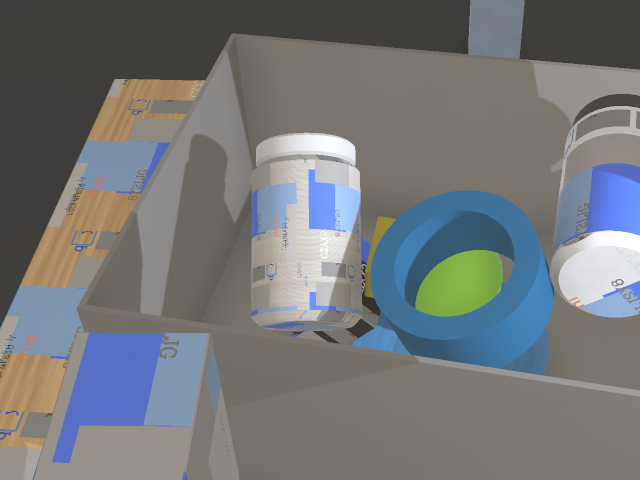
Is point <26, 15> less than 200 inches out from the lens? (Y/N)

Y

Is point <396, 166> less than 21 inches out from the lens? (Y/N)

N

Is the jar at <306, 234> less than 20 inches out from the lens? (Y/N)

N

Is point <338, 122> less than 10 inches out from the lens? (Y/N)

N

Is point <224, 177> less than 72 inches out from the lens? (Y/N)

Y

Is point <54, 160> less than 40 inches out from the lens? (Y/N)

N

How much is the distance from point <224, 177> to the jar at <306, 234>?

7.1 inches

